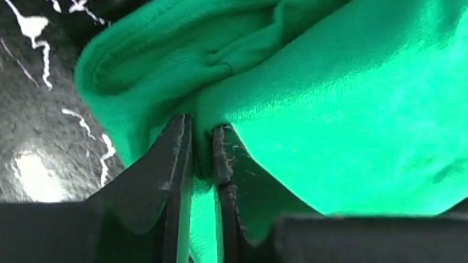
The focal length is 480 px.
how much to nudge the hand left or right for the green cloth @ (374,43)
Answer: Right by 5.6 centimetres.
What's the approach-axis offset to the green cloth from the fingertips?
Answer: Around 2.7 centimetres.
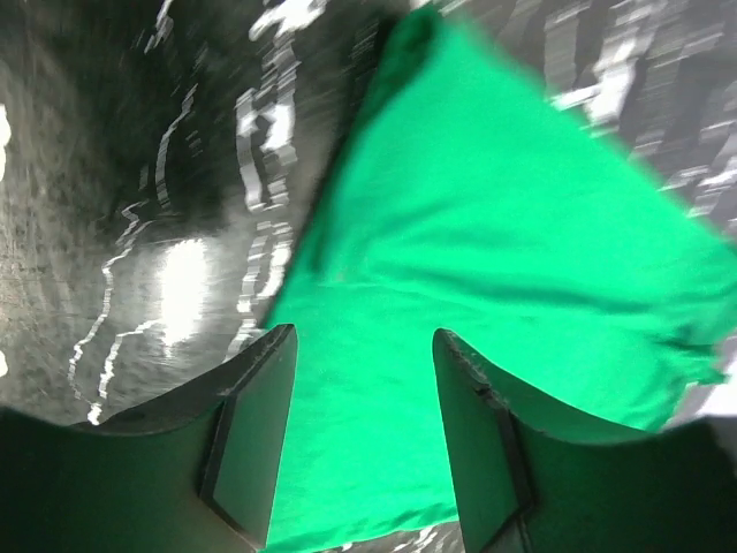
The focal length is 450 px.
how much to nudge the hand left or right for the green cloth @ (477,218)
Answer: Right by 6.0 centimetres.
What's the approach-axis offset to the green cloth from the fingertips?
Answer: Around 10.6 centimetres.
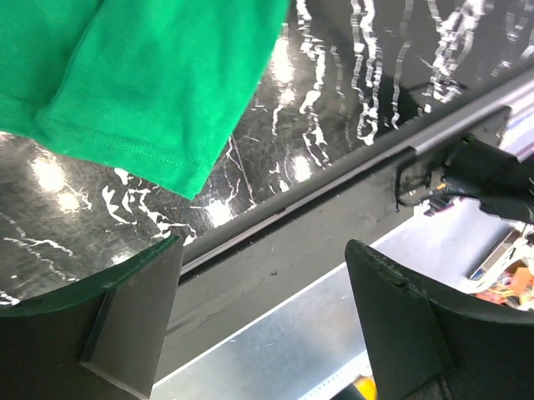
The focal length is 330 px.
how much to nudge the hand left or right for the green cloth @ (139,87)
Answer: Left by 7.5 centimetres.
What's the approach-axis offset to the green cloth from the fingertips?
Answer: Around 9.4 centimetres.
